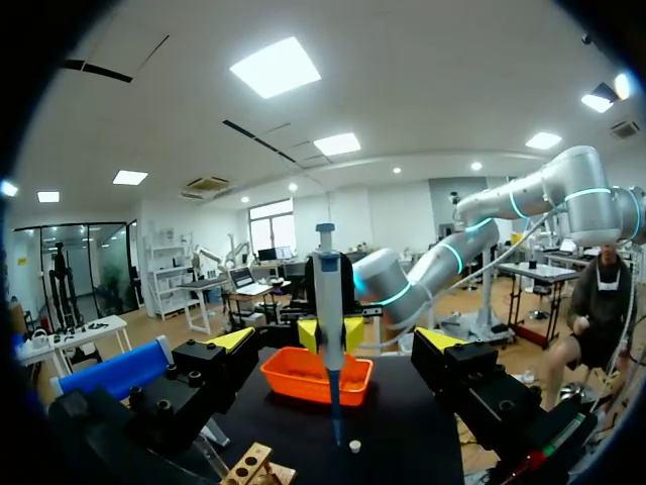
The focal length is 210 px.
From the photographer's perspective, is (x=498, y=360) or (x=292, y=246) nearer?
(x=498, y=360)

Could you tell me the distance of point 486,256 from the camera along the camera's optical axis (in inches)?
73.88

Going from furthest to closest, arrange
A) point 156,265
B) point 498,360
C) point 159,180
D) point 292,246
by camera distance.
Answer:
point 292,246, point 156,265, point 159,180, point 498,360

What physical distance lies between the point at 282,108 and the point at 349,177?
280.2 centimetres

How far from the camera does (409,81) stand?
58.89 inches

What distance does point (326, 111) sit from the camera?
2.055m

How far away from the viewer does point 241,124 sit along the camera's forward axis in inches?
78.02

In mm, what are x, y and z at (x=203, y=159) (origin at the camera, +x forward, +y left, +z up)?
(2518, 1924, 1384)

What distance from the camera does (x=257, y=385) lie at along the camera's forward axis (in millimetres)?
546

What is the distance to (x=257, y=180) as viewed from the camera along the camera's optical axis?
13.537 feet

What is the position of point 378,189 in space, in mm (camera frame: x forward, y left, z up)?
(5145, -1109, 1591)

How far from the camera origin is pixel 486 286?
1879 mm

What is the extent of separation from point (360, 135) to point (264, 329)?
108.43 inches

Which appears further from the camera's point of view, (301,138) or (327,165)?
(327,165)

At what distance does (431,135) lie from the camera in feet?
8.938

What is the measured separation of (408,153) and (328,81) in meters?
2.350

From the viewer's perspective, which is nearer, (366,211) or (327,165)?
(327,165)

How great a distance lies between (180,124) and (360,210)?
4.362 meters

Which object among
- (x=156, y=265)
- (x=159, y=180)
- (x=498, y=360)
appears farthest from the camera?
(x=156, y=265)

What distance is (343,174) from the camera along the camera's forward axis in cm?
425.3

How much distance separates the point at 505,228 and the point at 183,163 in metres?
7.041

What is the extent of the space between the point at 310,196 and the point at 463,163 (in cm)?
395.0

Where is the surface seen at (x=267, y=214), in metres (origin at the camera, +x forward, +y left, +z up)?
(5.996, 1.920, 1.114)
